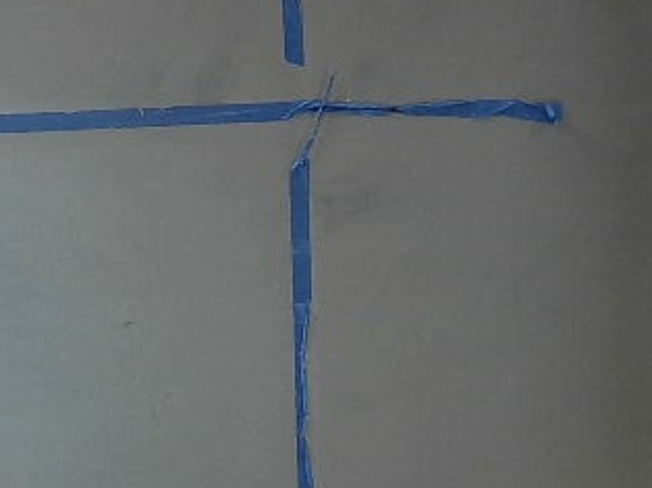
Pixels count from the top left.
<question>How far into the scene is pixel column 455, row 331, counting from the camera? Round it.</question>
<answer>20 in or so.</answer>
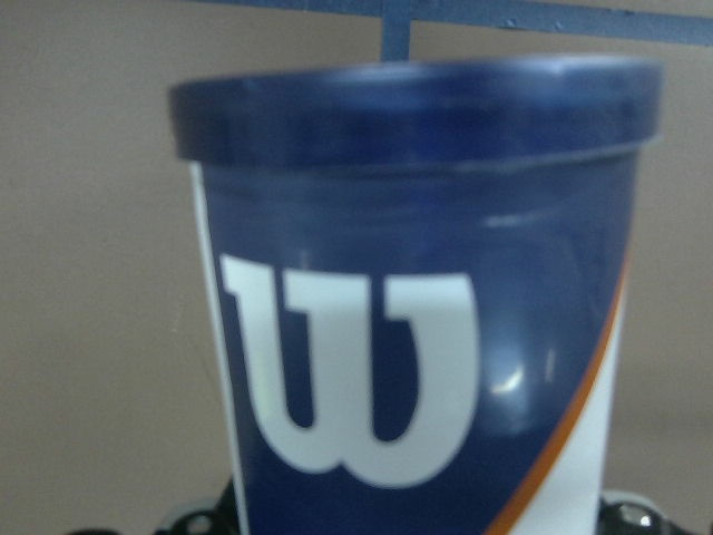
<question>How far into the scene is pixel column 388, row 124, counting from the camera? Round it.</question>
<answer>7 in or so.</answer>
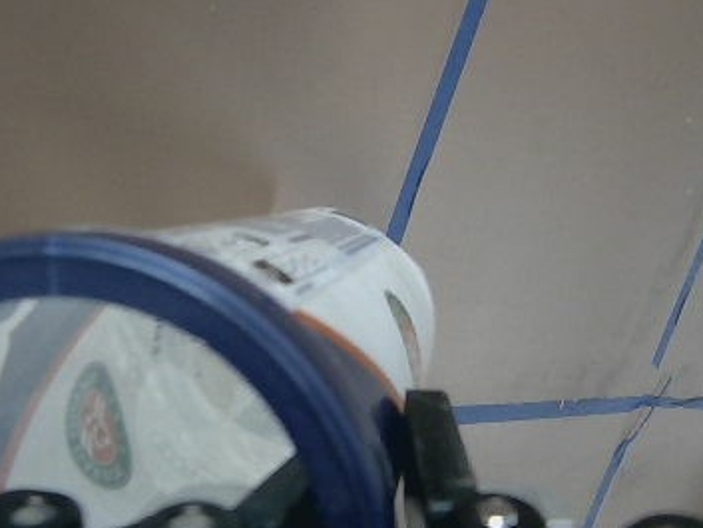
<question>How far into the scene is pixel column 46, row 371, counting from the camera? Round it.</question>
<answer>7 in or so.</answer>
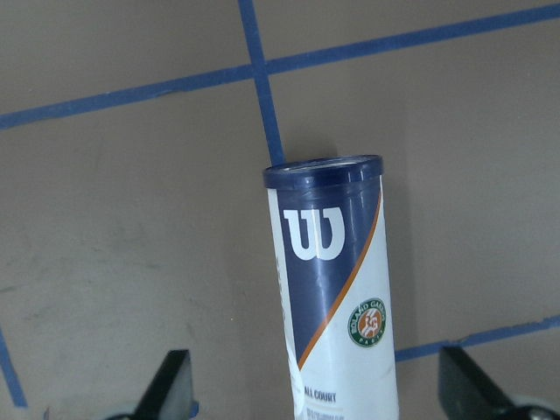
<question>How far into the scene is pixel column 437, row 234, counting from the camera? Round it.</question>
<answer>12 in or so.</answer>
